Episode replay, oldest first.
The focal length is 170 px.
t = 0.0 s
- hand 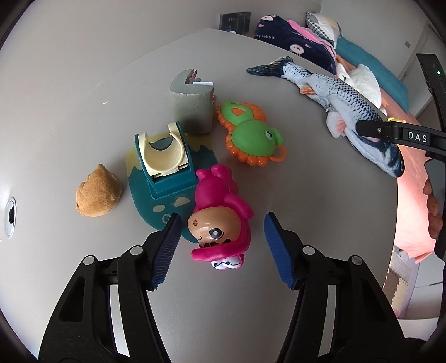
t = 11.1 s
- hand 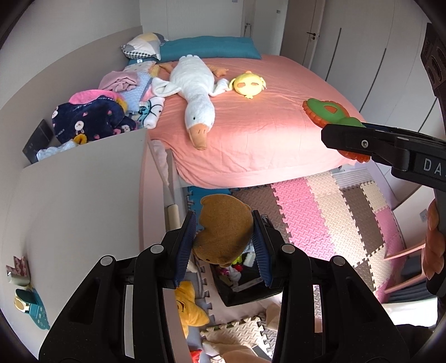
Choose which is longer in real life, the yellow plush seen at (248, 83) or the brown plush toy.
The yellow plush.
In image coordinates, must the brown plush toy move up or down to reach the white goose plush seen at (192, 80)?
Up.
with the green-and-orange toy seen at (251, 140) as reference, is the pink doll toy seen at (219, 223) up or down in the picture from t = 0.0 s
Down.
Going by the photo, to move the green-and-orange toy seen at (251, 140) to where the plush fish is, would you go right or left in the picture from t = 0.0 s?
Right.
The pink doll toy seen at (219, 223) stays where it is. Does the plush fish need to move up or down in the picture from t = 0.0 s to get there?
Down.
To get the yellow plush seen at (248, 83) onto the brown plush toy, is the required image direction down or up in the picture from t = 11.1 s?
Down.
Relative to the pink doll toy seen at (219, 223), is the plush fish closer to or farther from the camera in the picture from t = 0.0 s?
Farther.
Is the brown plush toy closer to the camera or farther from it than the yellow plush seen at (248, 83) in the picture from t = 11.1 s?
Closer.
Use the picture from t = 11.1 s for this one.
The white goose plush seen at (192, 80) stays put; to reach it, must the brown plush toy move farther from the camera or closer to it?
Farther.
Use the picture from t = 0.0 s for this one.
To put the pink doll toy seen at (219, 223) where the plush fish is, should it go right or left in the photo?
Right.
